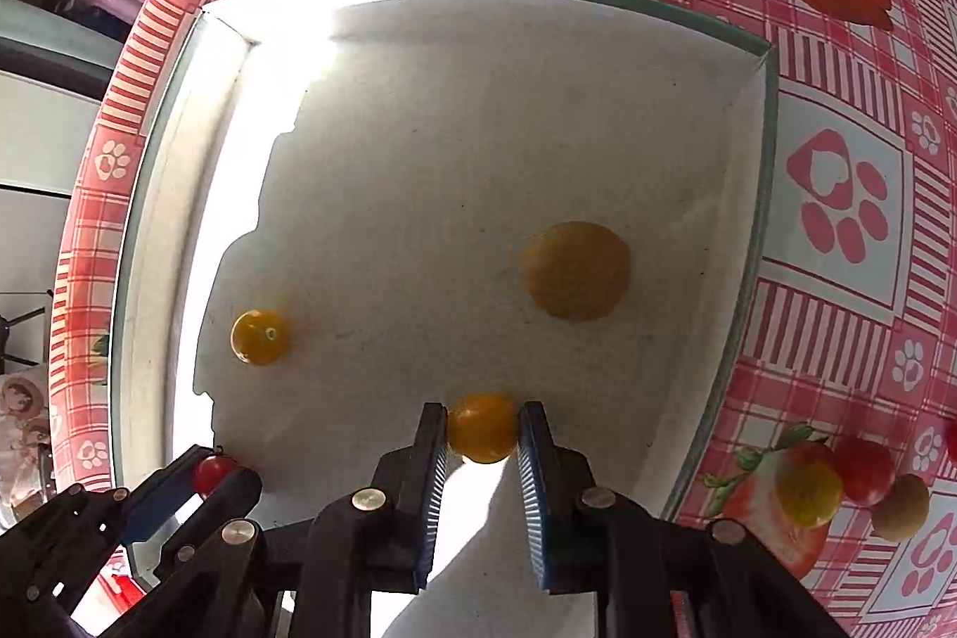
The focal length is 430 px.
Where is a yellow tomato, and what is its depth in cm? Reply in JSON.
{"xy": [261, 334], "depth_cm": 13.3}
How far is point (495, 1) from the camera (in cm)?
10.5
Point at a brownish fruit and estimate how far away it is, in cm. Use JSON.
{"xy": [578, 264], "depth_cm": 10.3}
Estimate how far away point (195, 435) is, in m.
0.16
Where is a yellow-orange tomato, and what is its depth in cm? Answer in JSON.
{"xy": [484, 420], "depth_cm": 11.5}
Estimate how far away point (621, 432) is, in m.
0.12
